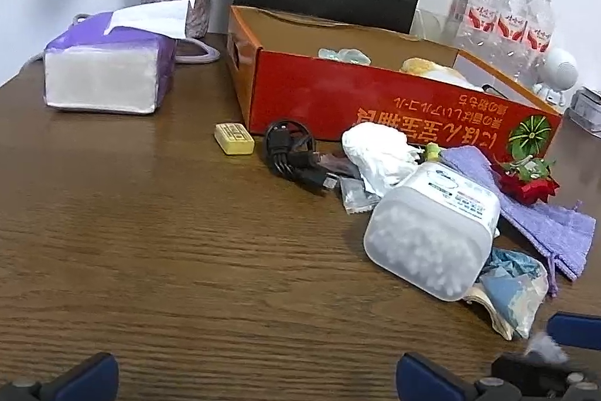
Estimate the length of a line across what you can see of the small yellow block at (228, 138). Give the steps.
Actual size ≈ 2.9 cm
Opposite edges: (215, 138), (253, 138)
Apparent size = 253 - 215 = 38 px
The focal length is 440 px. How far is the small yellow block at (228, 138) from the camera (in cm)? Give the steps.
Distance = focal length * actual size / apparent size = 440 * 2.9 / 38 = 33.6 cm
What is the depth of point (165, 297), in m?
0.203
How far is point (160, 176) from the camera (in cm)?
28.5
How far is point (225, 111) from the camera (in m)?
0.385
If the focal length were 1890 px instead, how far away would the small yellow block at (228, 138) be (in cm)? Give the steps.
Distance = focal length * actual size / apparent size = 1890 * 2.9 / 38 = 144.2 cm
